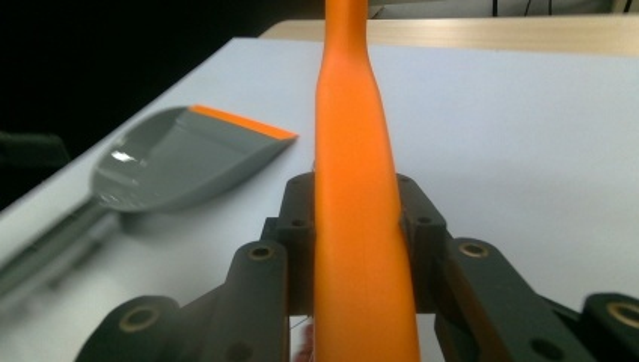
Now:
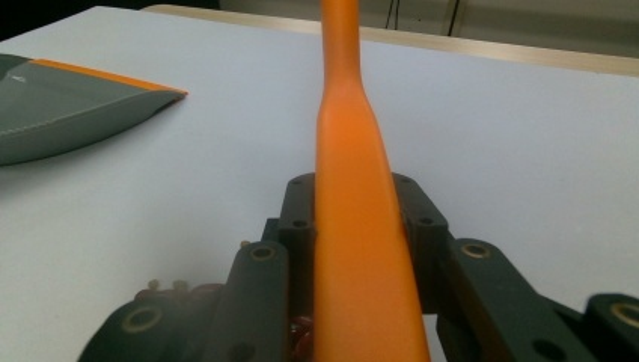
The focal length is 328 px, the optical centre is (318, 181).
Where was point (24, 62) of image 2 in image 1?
[186, 109]
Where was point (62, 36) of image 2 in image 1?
[210, 78]
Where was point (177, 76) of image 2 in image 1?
[291, 114]
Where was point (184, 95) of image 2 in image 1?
[295, 138]
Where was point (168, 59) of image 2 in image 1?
[284, 94]
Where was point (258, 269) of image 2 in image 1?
on the gripper
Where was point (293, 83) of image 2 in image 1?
[395, 117]
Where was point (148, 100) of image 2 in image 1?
[265, 151]
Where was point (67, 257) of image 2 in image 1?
hidden
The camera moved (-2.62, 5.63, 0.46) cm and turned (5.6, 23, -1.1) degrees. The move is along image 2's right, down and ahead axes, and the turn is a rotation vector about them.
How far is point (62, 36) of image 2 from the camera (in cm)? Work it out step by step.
In image 1: (210, 78)
Lens distortion: small
Corrected for the turn = (210, 78) rotated by (-5.6, -23, 1.1) degrees = (40, 87)
Disparity in y = 87 - 36 = 51 px
Pixels from centre = 87 - 181 = -94 px
Depth = (focal length * move down - pixels from centre * move ahead) / disparity = (328 * 5.63 - (-94) * 0.46) / 51 = (1846.64 - (-43.24)) / 51 = 1889.88 / 51 = 37.1 cm
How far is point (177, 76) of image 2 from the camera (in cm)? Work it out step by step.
In image 1: (291, 114)
Lens distortion: small
Corrected for the turn = (291, 114) rotated by (-5.6, -23, 1.1) degrees = (149, 139)
Disparity in y = 139 - 76 = 63 px
Pixels from centre = 139 - 181 = -42 px
Depth = (focal length * move down - pixels from centre * move ahead) / disparity = (328 * 5.63 - (-42) * 0.46) / 63 = (1846.64 - (-19.32)) / 63 = 1865.96 / 63 = 29.6 cm
